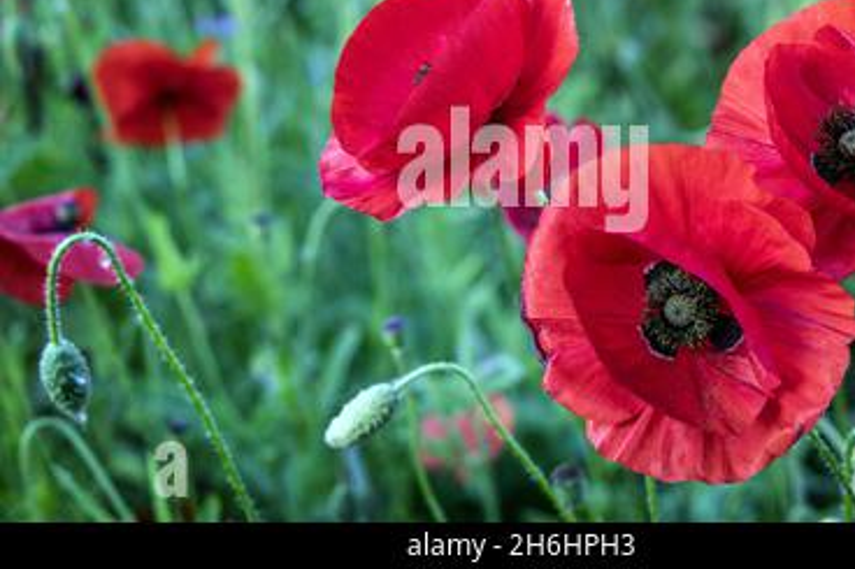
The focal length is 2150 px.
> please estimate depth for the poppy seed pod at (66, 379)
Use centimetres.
48.6 cm from the camera.
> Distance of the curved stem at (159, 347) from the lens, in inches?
Somewhere near 19.1 in.
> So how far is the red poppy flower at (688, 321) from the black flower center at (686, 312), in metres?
0.002 m
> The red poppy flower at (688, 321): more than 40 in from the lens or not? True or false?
false
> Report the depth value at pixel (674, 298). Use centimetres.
46.9 cm, roughly.
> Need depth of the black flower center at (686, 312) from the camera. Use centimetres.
Depth: 46.7 cm.
